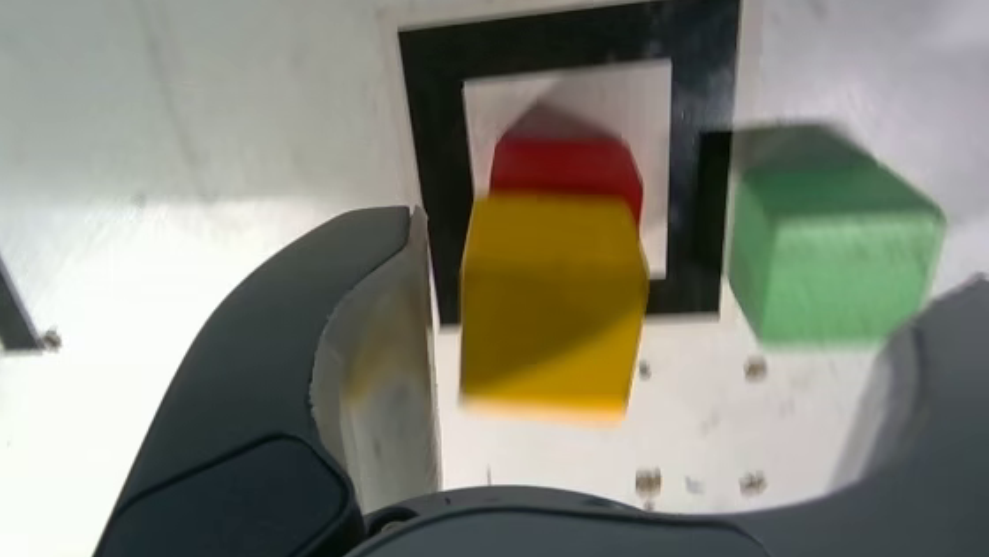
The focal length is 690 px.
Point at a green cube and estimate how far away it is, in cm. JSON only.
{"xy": [829, 251], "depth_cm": 17.9}
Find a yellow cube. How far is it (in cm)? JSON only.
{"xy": [553, 299], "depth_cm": 15.1}
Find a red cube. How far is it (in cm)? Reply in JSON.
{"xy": [567, 165], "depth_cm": 19.1}
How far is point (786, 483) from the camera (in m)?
0.266
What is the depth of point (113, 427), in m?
0.304
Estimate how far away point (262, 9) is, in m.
0.208
